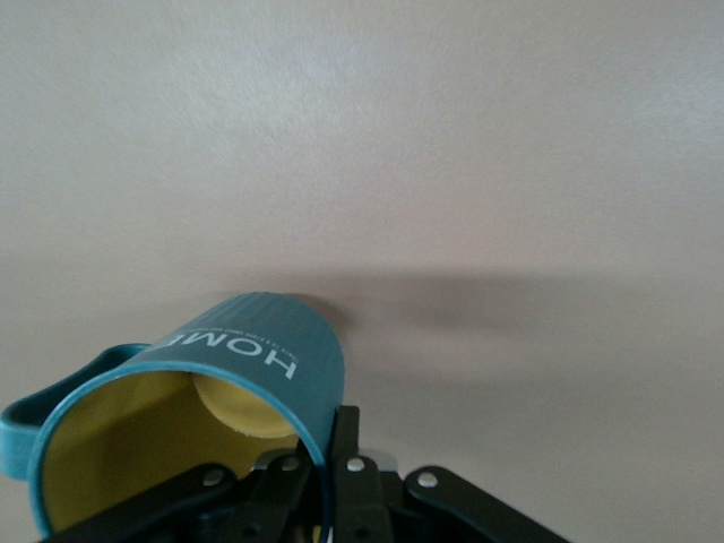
How far off is pixel (x=439, y=292) from whoever took this picture? Round it.
Its depth is about 23 cm.
In terms of distance from the camera, does pixel (x=92, y=199) exceed the cup at pixel (x=231, y=367)? (yes/no)
yes
Say whether pixel (x=612, y=83) is located less than 40 cm from the camera that shot this. (yes/no)
yes
